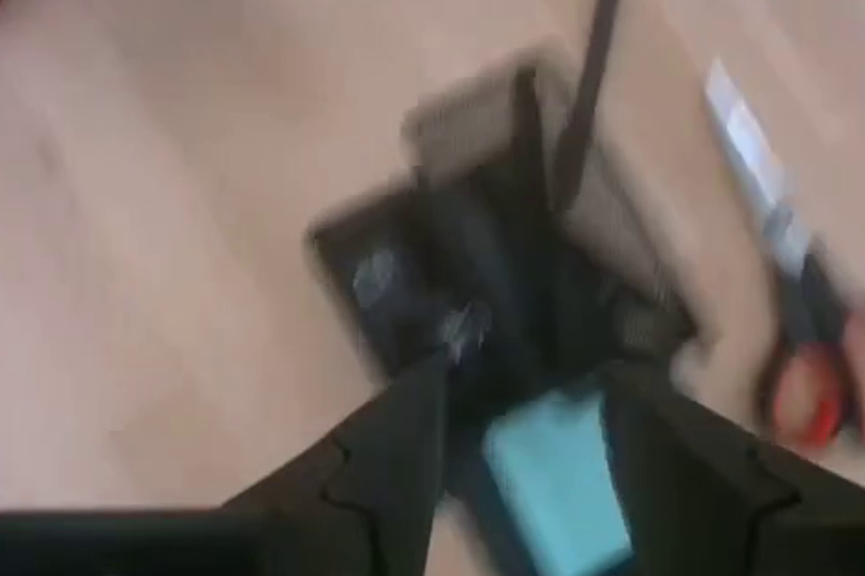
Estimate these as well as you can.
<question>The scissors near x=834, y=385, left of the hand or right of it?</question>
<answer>right</answer>
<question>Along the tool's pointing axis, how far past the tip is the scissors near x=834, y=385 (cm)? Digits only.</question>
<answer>14.7</answer>
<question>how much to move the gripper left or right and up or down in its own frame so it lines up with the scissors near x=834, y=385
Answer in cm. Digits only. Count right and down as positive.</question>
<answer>[15.6, 8.2]</answer>
